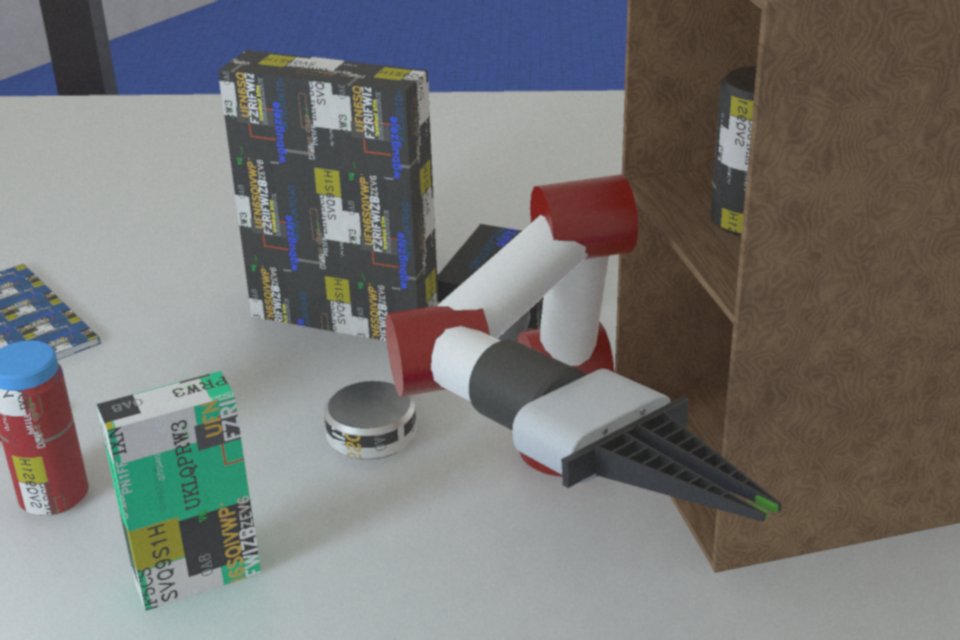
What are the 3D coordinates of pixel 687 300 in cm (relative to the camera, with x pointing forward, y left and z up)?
(123.9, -19.3, 1.8)

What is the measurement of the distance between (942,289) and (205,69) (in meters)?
3.994

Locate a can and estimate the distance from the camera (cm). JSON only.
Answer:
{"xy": [369, 420], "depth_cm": 121.5}

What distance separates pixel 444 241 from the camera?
5.170 feet

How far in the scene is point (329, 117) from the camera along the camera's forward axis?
1.275 metres

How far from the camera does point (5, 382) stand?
1088mm

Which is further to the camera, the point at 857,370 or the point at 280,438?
the point at 280,438

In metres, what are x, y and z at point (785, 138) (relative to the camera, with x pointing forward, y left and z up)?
(0.888, -0.204, 0.121)

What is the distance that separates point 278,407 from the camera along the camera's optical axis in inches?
51.04

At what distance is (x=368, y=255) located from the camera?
4.406ft

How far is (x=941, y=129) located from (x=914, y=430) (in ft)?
0.862

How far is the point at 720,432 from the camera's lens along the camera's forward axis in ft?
4.050

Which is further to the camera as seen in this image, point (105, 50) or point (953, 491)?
point (105, 50)

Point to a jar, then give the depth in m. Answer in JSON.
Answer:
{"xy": [39, 430], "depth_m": 1.114}

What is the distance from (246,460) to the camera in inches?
48.27

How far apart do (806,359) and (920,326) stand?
9.3cm

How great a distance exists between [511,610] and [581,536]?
0.346 feet

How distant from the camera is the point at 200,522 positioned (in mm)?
1044

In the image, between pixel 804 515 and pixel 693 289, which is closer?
pixel 804 515
